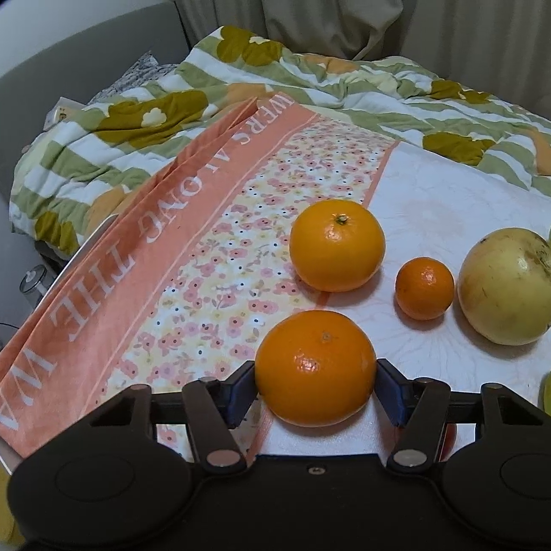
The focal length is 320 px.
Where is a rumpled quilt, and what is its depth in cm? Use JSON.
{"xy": [240, 84], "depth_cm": 73.7}
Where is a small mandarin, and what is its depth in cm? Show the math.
Position in the image: (424, 289)
Edge pixels: (424, 257), (424, 321)
Apparent span = 321 − 257 = 64 px
True span ≈ 3.7 cm
Depth = focal length × true span ÷ apparent span = 320 × 3.7 ÷ 64 = 18.5 cm
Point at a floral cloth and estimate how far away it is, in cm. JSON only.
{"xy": [213, 271], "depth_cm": 21.4}
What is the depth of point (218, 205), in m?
0.254
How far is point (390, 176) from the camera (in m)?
0.273
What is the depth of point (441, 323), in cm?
18.9
